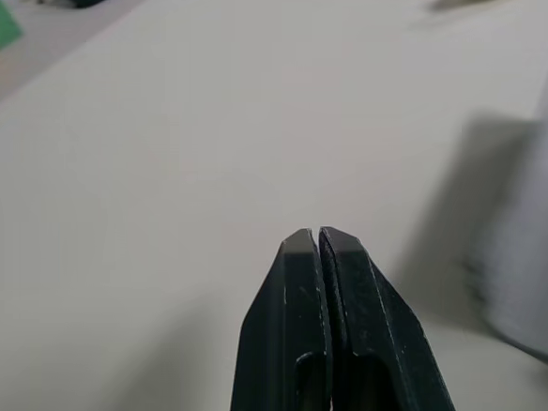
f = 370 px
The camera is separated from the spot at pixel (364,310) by 0.063 m.
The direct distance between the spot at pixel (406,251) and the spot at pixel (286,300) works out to 0.119 m.
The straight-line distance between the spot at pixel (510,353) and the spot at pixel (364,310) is 0.112 m.
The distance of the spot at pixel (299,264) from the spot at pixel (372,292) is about 0.015 m.
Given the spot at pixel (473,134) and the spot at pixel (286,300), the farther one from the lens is the spot at pixel (473,134).
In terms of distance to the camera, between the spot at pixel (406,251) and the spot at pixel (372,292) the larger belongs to the spot at pixel (406,251).
